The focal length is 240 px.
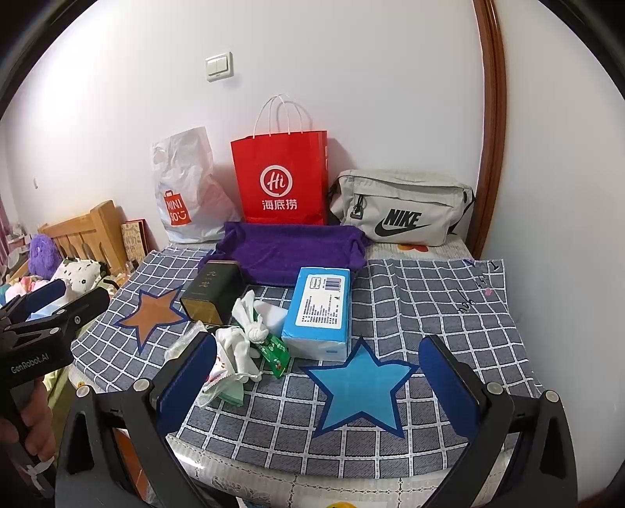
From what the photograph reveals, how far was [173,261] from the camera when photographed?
22.81 inches

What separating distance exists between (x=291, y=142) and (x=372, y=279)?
36.7cm

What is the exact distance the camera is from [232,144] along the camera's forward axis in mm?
536

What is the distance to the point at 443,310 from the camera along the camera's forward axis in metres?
0.396

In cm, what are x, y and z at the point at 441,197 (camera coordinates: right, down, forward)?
(31.8, -17.6, 54.3)

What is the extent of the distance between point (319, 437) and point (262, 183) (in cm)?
56.6

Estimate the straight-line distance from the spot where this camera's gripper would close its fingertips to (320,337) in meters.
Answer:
0.194

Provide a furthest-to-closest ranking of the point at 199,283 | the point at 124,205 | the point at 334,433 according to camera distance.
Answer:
the point at 124,205 > the point at 199,283 > the point at 334,433

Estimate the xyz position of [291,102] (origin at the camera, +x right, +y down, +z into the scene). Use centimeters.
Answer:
(-7.2, -45.6, 56.1)

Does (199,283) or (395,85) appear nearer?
(199,283)

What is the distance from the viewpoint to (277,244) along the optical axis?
618mm

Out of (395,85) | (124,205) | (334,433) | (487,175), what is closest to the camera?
(334,433)

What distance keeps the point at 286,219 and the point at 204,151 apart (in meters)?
0.291

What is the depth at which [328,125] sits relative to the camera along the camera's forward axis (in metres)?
0.590

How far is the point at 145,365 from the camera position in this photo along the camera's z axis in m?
0.316

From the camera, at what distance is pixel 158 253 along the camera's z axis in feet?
1.967

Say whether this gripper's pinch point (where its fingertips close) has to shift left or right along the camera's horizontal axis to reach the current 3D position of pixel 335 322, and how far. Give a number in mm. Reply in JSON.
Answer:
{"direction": "right", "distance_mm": 25}

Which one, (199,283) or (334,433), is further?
(199,283)

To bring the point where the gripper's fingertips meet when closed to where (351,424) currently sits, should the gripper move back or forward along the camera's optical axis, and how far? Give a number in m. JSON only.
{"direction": "forward", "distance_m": 0.122}

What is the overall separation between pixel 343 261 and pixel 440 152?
0.445 meters

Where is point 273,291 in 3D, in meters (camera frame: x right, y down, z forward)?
(-0.088, 0.052, 0.475)

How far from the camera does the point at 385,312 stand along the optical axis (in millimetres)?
408

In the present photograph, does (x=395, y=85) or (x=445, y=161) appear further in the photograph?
(x=445, y=161)

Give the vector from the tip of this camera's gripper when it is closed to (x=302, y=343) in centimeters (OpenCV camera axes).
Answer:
(-2.2, 7.1, 19.3)

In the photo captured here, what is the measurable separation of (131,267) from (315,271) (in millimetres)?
864

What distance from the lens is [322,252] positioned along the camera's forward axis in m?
0.579

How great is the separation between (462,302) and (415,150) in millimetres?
442
